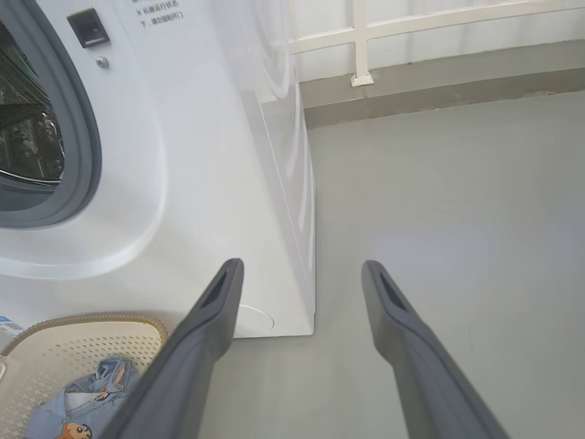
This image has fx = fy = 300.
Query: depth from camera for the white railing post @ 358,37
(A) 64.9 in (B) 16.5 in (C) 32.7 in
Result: C
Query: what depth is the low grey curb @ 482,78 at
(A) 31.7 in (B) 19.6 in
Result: A
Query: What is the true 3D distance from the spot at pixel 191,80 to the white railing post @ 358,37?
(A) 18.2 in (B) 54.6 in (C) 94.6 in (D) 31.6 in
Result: D
